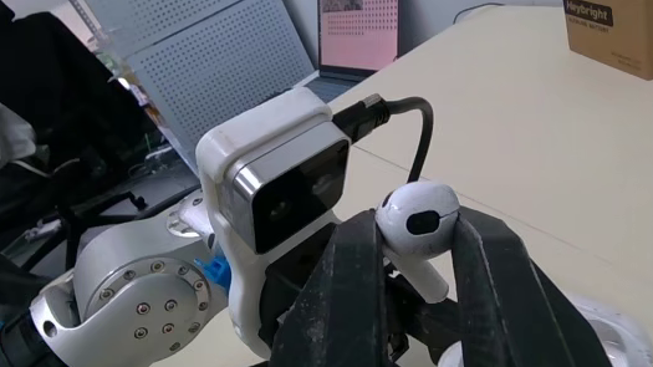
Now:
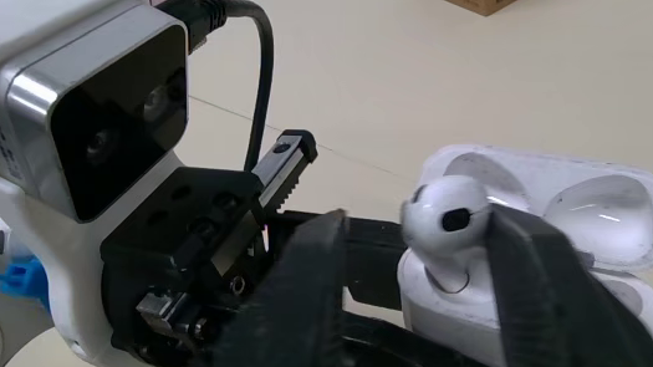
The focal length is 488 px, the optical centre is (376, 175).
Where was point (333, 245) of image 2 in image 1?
on the gripper
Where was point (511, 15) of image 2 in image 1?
out of view
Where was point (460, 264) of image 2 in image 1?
moved
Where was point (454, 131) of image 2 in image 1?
[608, 195]
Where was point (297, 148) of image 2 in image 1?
moved
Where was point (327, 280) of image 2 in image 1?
on the gripper
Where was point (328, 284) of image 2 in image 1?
on the gripper
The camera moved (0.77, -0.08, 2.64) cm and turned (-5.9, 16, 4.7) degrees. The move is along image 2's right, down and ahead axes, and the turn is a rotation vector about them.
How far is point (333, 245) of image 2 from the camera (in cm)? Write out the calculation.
Same point in image 1: it moves with the camera, so can't triangulate
Depth ~ 7.9 cm
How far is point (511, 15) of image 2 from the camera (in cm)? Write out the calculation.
Same point in image 1: out of view, so can't triangulate
Depth ~ 48.3 cm
